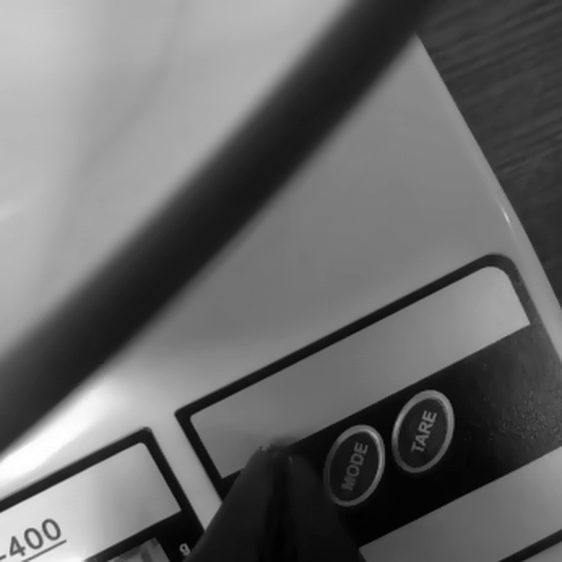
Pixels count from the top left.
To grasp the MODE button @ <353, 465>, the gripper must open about 0.4 inches.
